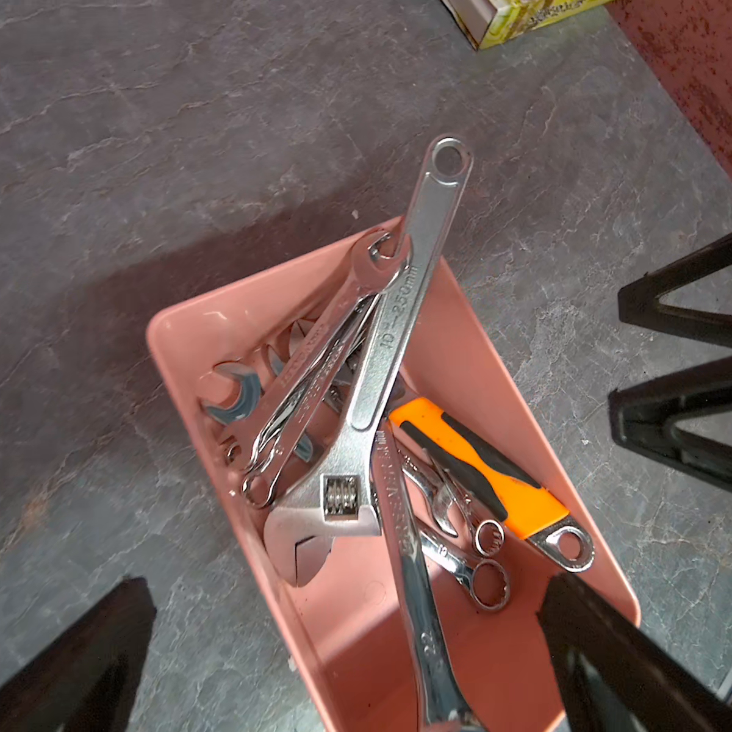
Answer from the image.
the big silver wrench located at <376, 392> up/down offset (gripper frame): down by 2.9 cm
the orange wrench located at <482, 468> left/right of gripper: right
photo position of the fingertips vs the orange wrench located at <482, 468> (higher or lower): lower
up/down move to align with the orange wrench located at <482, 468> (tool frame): down by 6.2 cm
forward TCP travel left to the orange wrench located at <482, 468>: 11.4 cm
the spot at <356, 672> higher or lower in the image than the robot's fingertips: lower
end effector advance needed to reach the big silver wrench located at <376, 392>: 13.4 cm
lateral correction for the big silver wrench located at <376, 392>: right by 1.5 cm
